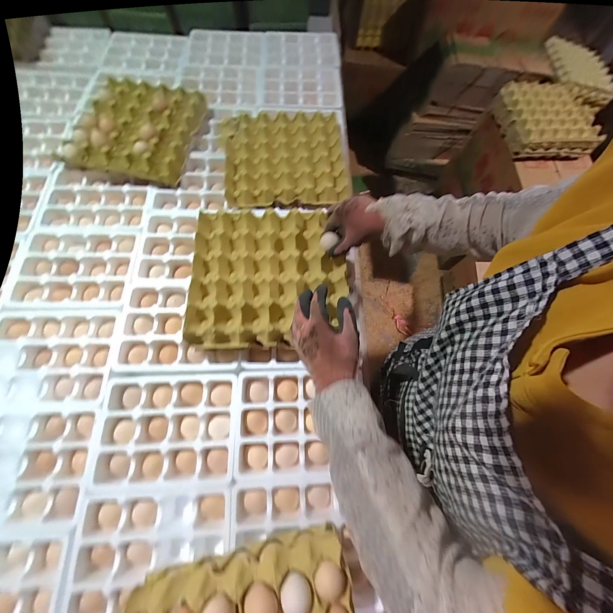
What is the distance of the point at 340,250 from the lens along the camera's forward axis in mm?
485

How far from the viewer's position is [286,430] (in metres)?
0.517

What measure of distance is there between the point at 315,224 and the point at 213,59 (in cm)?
83.9

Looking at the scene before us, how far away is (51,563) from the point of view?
43.2 cm

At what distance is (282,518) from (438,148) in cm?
224.1

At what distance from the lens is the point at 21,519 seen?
44.7 cm

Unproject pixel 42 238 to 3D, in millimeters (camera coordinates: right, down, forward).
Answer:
(-610, -158, 616)

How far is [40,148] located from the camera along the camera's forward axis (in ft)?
2.356

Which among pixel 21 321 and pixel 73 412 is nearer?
pixel 73 412

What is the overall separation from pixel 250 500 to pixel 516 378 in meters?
0.462

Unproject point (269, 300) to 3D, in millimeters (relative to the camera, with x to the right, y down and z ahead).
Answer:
(-67, -11, 477)

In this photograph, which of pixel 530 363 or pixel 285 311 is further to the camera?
pixel 285 311

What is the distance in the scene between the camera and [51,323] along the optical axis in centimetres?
56.8

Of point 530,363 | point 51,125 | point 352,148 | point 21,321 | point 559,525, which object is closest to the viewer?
point 559,525

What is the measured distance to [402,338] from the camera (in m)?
1.461

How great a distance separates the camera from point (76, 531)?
415 millimetres

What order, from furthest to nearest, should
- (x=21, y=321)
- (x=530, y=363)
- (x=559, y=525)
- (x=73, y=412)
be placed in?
1. (x=21, y=321)
2. (x=73, y=412)
3. (x=530, y=363)
4. (x=559, y=525)

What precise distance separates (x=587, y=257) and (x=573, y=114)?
4.863ft

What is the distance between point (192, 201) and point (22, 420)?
0.569m

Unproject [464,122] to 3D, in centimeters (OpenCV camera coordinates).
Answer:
(103.3, -120.3, 174.4)

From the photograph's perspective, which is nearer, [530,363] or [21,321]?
[530,363]

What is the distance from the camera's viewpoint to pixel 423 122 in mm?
1818

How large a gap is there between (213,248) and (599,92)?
214.2cm
